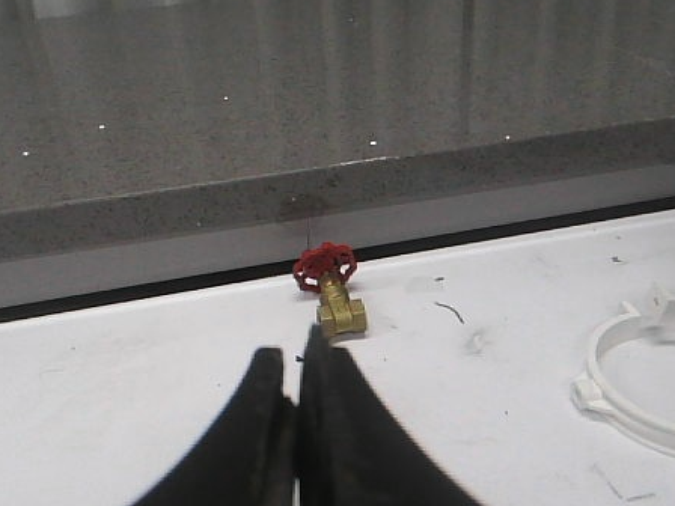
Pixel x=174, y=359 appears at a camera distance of 54.2cm.
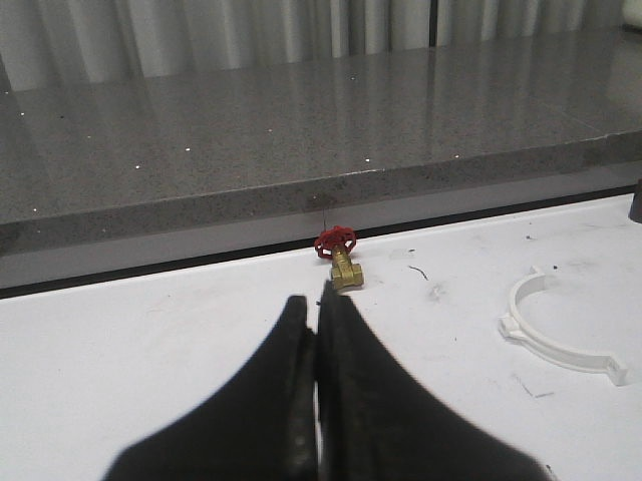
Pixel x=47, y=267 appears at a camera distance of 58.4cm.
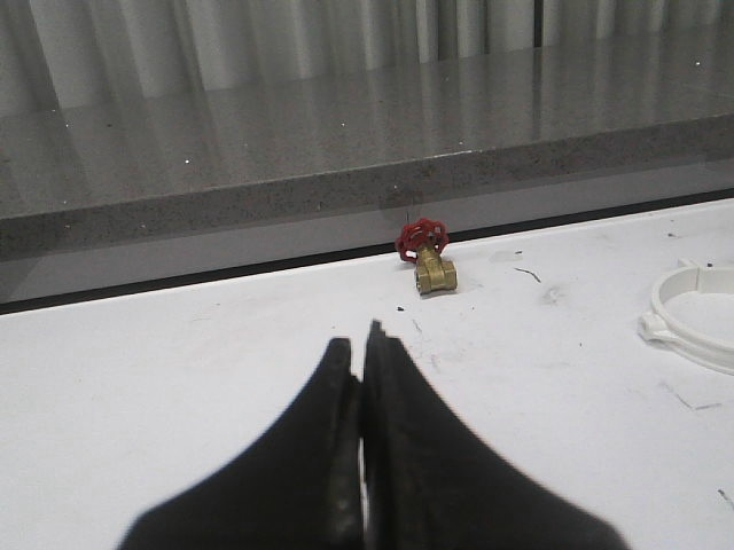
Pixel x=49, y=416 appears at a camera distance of 40.8cm.
